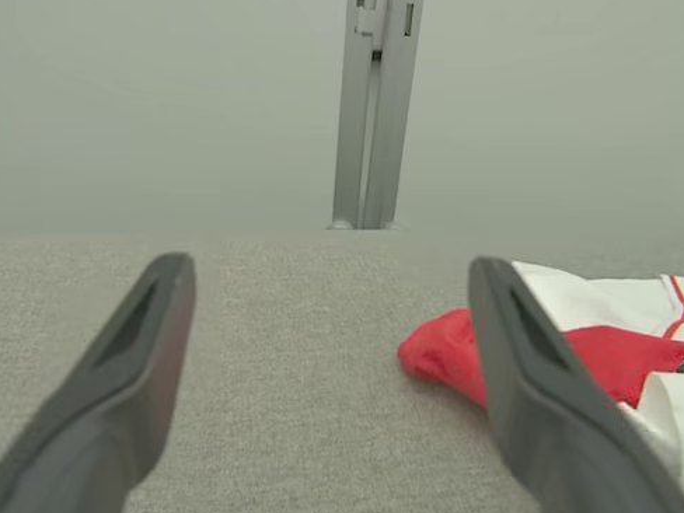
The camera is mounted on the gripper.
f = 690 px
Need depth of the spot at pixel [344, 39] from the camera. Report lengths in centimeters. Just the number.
74.9
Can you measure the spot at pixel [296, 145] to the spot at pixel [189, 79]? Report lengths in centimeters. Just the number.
14.2
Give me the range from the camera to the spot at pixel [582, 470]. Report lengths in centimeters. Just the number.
7.4
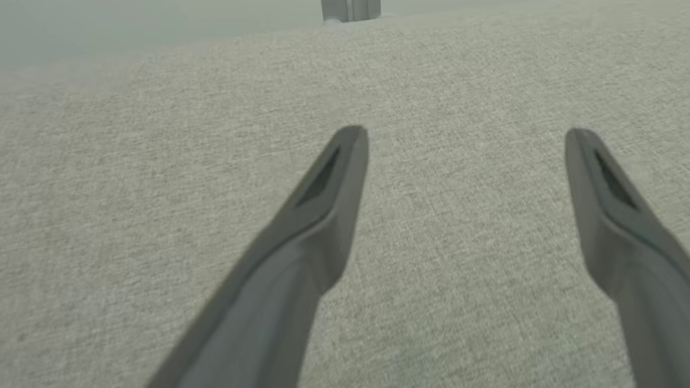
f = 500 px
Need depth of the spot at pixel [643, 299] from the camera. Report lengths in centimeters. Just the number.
6.6
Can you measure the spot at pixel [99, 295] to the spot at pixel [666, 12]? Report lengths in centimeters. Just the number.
38.4
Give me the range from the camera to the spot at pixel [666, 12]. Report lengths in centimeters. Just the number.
31.8
